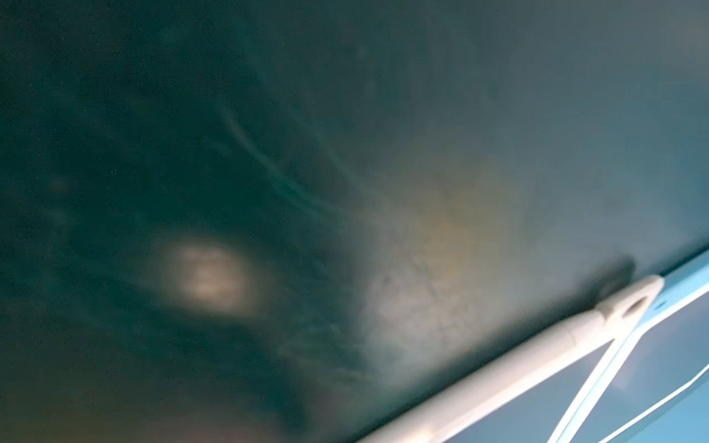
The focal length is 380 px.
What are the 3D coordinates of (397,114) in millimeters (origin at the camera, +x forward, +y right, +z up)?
(41, 5, 10)

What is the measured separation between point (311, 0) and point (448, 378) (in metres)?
0.082

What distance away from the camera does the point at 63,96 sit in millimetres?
30

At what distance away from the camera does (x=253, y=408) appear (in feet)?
0.204

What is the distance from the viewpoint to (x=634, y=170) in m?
0.064

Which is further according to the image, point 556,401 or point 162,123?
point 556,401

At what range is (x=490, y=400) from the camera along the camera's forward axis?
0.091 m

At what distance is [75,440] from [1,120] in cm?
4.2

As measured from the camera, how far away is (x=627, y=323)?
0.340 ft

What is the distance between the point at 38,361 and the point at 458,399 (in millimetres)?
82

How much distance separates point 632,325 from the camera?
0.356ft

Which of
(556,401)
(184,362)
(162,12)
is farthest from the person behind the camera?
(556,401)

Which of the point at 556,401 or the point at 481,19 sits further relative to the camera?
the point at 556,401

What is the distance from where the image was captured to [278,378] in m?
0.060

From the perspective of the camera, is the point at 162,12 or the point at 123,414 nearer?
the point at 162,12

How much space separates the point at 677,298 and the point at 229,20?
0.150 meters

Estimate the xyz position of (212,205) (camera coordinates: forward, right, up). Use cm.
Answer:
(3.9, -1.4, 0.1)

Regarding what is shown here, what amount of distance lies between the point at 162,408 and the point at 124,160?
37mm

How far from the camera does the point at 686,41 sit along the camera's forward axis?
0.050 metres

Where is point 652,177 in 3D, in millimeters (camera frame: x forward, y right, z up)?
(68, 57, 8)

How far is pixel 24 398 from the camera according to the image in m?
0.044

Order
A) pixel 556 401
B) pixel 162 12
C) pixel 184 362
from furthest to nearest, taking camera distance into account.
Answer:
pixel 556 401 → pixel 184 362 → pixel 162 12
